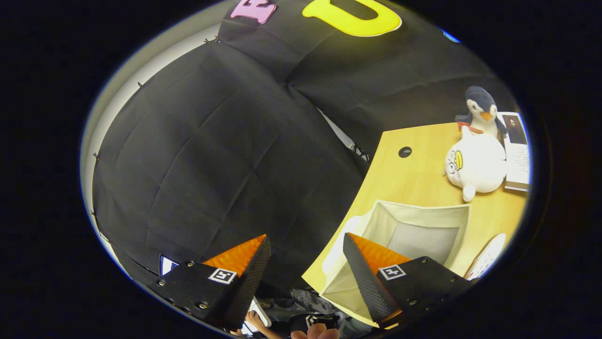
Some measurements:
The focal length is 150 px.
distance camera pixel column 220, row 119
Tell me briefly. Answer: Around 66.6 centimeters.
Say which is more distant from the camera: the wooden table at column 413, row 178 or pixel column 370, row 245. Tell me briefly. Answer: The wooden table at column 413, row 178 is deeper.
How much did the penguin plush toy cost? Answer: The photo can't show that
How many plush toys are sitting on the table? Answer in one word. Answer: Two
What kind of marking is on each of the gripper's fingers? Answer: A black-and-white square marker
